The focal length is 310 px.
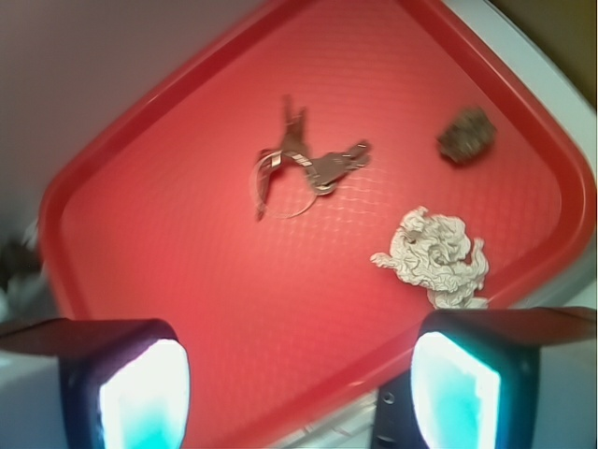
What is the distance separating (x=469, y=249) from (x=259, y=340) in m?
0.167

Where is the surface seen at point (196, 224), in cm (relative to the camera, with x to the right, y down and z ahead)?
(-7.6, -0.4, 26.9)

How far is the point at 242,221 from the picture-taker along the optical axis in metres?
0.259

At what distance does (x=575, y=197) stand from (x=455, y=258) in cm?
9.3

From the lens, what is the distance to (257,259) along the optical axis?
252 millimetres

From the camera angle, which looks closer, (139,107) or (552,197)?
(552,197)

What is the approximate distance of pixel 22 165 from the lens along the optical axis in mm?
297

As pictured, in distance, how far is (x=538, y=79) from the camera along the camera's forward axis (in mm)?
216

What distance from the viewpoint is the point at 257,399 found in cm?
23.8

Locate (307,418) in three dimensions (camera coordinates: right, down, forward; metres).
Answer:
(0.017, 0.137, 0.218)

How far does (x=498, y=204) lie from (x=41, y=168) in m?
0.425

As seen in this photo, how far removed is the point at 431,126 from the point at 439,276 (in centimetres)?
11.7

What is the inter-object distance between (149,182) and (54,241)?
0.127 meters

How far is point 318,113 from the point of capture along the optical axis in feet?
0.834

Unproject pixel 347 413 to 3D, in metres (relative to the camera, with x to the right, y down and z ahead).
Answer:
(0.045, 0.133, 0.216)

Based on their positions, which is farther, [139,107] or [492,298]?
[139,107]

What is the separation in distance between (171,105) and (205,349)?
0.225 metres

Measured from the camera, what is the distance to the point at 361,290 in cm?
22.9

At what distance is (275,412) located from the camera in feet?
0.762

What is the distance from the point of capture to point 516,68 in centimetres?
22.0
